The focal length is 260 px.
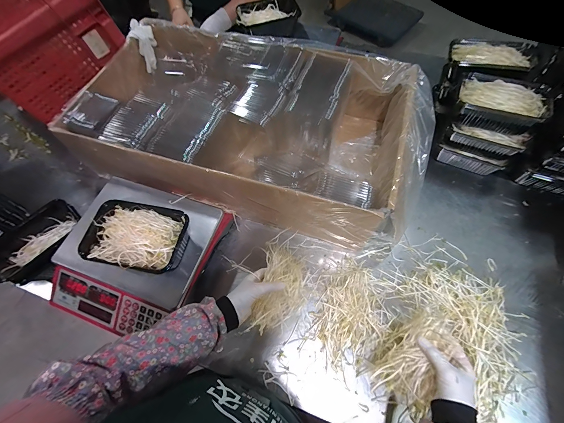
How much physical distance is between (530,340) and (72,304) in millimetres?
942

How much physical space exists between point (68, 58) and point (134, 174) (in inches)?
14.51

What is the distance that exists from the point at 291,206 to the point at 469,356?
0.447 metres

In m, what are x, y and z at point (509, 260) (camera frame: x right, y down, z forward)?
(0.521, 0.113, 0.593)

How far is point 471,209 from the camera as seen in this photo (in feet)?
2.128

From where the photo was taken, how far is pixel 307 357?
52.3cm

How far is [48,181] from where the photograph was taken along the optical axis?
0.762m

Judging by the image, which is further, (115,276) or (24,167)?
(24,167)

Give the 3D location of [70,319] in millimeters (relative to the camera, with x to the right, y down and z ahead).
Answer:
(-1074, 549, 1315)

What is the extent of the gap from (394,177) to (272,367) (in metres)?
0.439

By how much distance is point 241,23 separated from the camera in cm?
75.3

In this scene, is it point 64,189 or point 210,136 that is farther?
point 64,189

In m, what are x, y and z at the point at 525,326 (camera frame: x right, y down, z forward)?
(0.493, 0.234, 0.525)

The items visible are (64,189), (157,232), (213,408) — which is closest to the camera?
(213,408)

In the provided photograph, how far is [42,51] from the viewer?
618 mm

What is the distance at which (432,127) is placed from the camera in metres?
0.568

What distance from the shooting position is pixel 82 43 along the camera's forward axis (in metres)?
0.677

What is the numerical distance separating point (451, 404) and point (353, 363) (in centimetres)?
17.7

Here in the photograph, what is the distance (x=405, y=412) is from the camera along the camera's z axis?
0.477m

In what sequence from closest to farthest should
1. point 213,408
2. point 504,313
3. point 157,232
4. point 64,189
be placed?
point 213,408, point 157,232, point 504,313, point 64,189

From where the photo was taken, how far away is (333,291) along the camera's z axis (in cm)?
55.8

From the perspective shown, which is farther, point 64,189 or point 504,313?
point 64,189

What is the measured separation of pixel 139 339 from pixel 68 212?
17.70 inches
